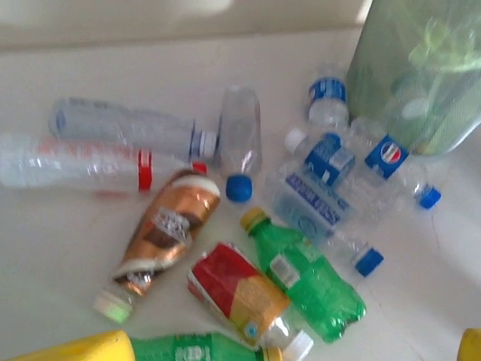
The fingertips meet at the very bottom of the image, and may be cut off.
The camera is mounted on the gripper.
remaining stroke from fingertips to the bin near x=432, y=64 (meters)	0.370
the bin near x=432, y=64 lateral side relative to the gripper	right
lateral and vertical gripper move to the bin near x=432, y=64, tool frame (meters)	right: 0.160, then up: 0.054
